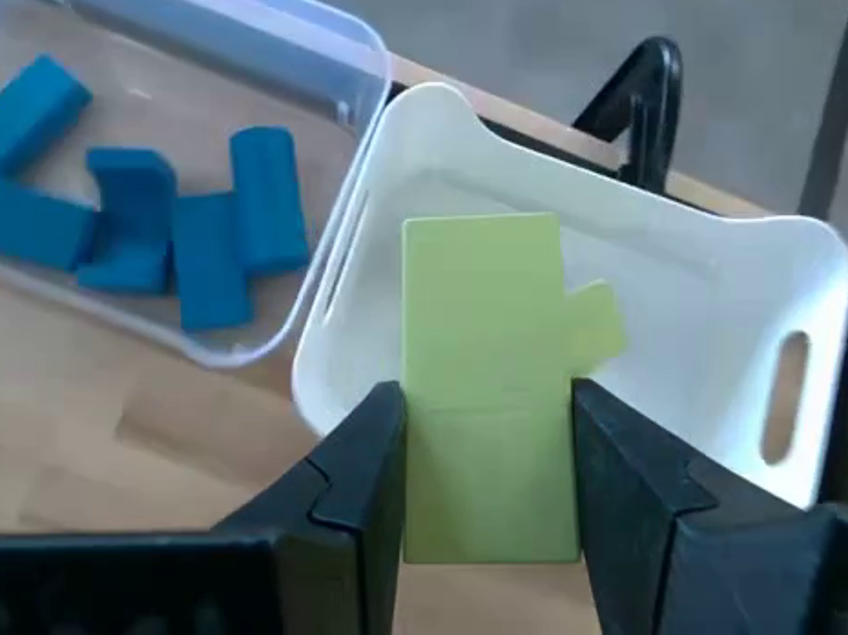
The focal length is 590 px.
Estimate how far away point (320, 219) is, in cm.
29.3
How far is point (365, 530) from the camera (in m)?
0.067
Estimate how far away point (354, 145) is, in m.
0.299
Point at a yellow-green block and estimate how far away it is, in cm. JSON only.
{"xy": [484, 343], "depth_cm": 9.9}
